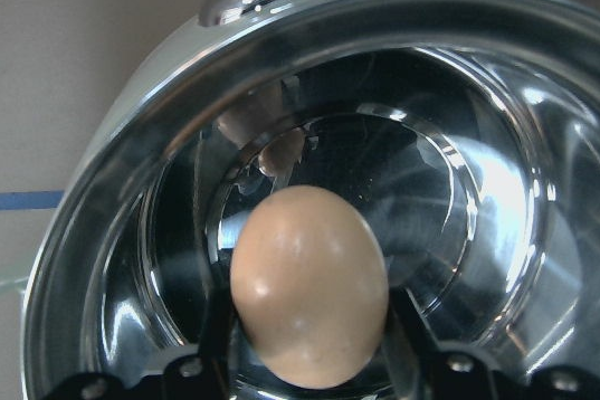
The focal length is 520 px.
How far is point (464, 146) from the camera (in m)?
0.253
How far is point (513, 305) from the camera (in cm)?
25.0
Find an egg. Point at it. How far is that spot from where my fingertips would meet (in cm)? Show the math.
Where the fingertips would meet: at (307, 319), depth ≈ 16.0 cm
Egg: at (307, 272), depth ≈ 13.7 cm
Forward = object depth - fingertip depth = 13.7 - 16.0 = -2.3 cm
Right of the fingertips ≈ -0.2 cm
Down from the fingertips ≈ -2.1 cm
Total distance = √(forward² + right² + down²) = √((-2.3)² + (-0.2)² + (-2.1)²) = 3.1 cm
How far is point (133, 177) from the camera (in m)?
0.147
